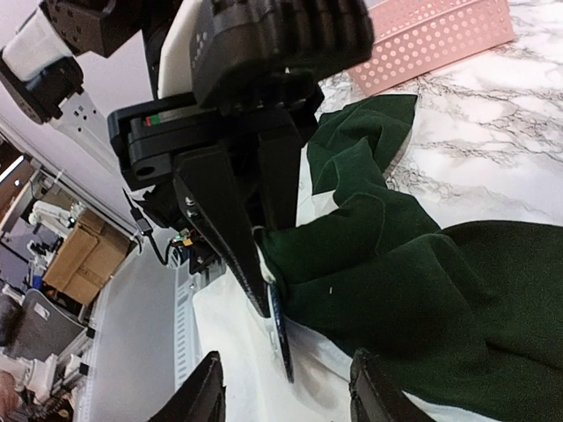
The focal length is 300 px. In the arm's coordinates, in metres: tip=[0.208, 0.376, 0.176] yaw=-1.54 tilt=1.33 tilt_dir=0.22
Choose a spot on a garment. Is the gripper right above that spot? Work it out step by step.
Garment: pixel (450, 347)
Where the gripper would land: (413, 402)
Error right in the image ≈ 0.043 m
Error up in the image ≈ 0.018 m
Image right, in the arm's axes = (cos(yaw), sin(yaw)) = (cos(-1.54), sin(-1.54)) = (0.031, -1.000)
Image up, in the arm's axes = (-sin(yaw), cos(yaw)) = (1.000, 0.031)
Move = error right * image right + error up * image up = 0.043 * (0.031, -1.000) + 0.018 * (1.000, 0.031) = (0.019, -0.042) m
New position = tip + move = (0.208, 0.376) + (0.019, -0.042) = (0.227, 0.334) m
Distance to move = sqrt(0.019^2 + (-0.042)^2) = 0.046 m
Lined up (within 0.02 m)? 0.046 >= 0.02, so no
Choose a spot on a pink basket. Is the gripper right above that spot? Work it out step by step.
Pink basket: pixel (423, 35)
Where the gripper would land: (413, 402)
Error right in the image ≈ 0.191 m
Error up in the image ≈ 0.381 m
Image right, in the arm's axes = (cos(yaw), sin(yaw)) = (cos(-1.54), sin(-1.54)) = (0.031, -1.000)
Image up, in the arm's axes = (-sin(yaw), cos(yaw)) = (1.000, 0.031)
Move = error right * image right + error up * image up = 0.191 * (0.031, -1.000) + 0.381 * (1.000, 0.031) = (0.387, -0.179) m
New position = tip + move = (0.208, 0.376) + (0.387, -0.179) = (0.595, 0.197) m
Distance to move = sqrt(0.387^2 + (-0.179)^2) = 0.426 m
Lined up (within 0.02 m)? 0.426 >= 0.02, so no
